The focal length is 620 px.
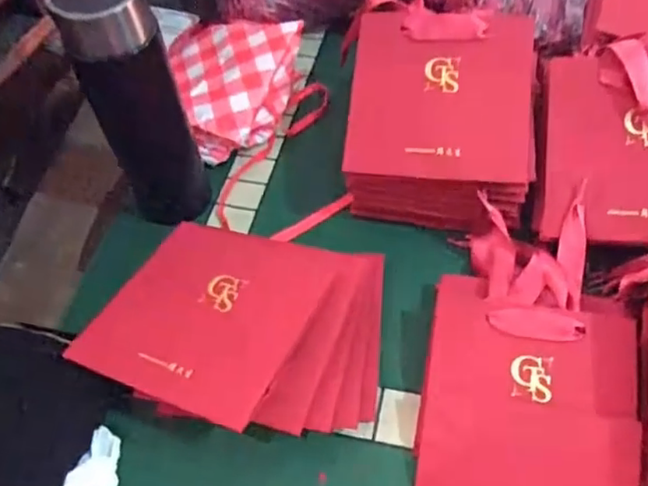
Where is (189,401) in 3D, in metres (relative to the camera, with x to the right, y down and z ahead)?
(-0.084, 0.100, 0.392)

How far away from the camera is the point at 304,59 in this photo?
0.658m

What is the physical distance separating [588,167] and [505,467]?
233 millimetres

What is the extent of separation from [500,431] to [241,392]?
17.5 cm

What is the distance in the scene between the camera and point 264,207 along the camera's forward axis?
0.560m

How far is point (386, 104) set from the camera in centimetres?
48.9

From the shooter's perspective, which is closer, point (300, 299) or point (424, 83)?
point (300, 299)

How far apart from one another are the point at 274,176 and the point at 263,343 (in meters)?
0.207

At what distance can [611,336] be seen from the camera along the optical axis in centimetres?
41.7

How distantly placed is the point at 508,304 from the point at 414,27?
0.237 meters

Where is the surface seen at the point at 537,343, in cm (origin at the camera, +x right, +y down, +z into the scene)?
(14.9, 7.0, 42.5)

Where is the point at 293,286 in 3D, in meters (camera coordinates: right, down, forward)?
(-0.022, 0.031, 0.447)

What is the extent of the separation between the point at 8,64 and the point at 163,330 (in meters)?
0.229

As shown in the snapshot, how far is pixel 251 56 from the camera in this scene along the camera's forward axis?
591 mm

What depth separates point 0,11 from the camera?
0.447 metres

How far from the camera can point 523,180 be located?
456 millimetres

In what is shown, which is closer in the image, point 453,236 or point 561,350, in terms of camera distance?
point 561,350

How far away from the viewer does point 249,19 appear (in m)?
0.639

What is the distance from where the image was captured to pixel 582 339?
1.375 feet

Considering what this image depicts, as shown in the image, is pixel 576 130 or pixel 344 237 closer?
pixel 576 130

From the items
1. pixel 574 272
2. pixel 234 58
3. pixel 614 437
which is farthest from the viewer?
pixel 234 58

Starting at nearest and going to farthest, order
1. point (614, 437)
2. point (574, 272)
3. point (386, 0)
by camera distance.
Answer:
point (614, 437), point (574, 272), point (386, 0)

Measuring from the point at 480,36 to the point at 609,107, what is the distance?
11.6 centimetres
